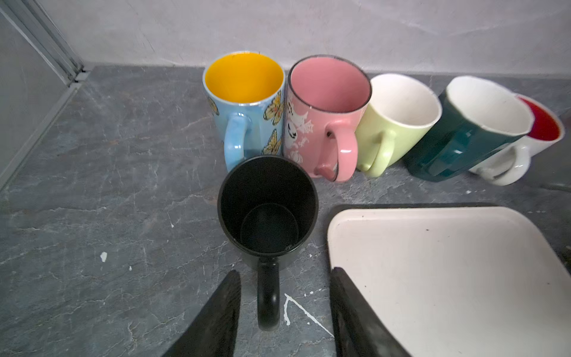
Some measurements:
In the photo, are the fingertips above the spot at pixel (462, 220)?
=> no
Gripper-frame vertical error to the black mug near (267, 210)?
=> 6.4 cm down
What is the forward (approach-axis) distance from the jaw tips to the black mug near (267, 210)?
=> 13.7 cm
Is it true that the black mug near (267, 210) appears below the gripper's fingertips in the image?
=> no
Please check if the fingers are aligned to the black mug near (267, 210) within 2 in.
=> no
